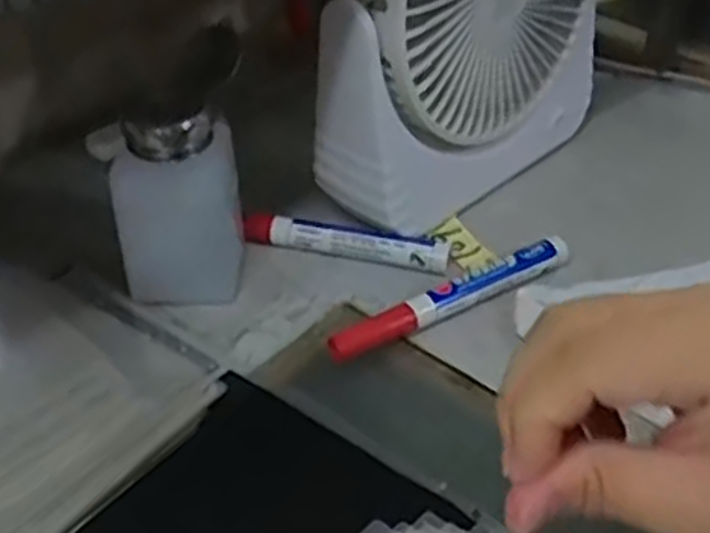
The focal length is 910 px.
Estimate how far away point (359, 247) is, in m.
0.48
